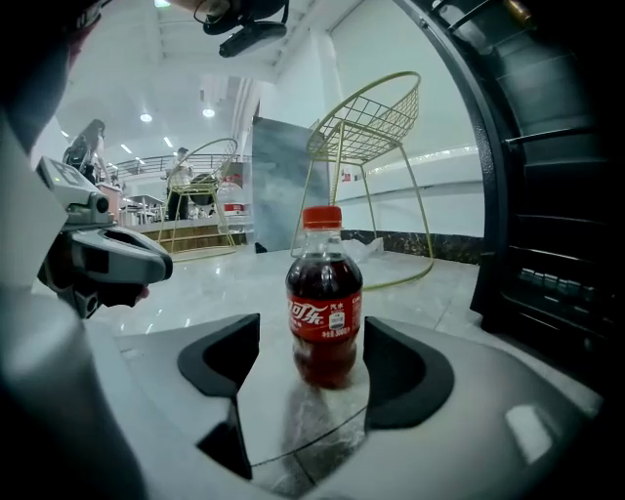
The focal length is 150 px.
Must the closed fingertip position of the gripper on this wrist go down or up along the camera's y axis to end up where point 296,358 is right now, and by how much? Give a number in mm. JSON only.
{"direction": "down", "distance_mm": 50}

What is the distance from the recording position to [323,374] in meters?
0.100

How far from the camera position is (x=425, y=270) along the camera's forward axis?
0.364m

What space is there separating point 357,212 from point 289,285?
823 mm

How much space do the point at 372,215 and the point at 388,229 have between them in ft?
0.338

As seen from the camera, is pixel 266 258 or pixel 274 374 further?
pixel 266 258

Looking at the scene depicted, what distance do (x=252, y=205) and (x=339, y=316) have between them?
0.816 metres

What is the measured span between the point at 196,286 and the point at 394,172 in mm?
883

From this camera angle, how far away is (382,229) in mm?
707

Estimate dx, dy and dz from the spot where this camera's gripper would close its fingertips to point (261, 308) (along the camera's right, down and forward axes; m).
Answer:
(-0.084, 0.066, 0.153)

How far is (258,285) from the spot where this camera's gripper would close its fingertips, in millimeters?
294

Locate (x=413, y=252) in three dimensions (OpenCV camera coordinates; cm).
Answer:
(45.7, 3.4, 57.2)

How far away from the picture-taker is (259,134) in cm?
73.0

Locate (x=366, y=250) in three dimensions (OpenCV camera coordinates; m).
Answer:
(0.217, 0.022, 0.539)

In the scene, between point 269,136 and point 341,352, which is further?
point 269,136

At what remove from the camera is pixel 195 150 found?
0.575m

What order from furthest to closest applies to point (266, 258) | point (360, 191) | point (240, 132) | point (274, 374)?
point (240, 132)
point (360, 191)
point (266, 258)
point (274, 374)

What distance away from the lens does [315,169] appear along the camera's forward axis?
933 mm

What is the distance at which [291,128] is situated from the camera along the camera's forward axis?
81.6cm

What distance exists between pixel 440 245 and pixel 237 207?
1387 millimetres

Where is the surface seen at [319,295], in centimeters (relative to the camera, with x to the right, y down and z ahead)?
(0.7, 3.2, 9.0)

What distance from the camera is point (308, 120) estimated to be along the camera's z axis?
3.703 ft

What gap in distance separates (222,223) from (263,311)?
3.870ft

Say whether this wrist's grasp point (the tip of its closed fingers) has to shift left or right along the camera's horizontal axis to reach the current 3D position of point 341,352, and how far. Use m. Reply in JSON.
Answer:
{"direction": "right", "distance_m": 0.031}

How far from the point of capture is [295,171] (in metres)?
0.865

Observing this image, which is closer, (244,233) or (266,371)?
(266,371)

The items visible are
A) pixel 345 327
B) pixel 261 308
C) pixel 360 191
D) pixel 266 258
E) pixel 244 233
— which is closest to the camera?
pixel 345 327
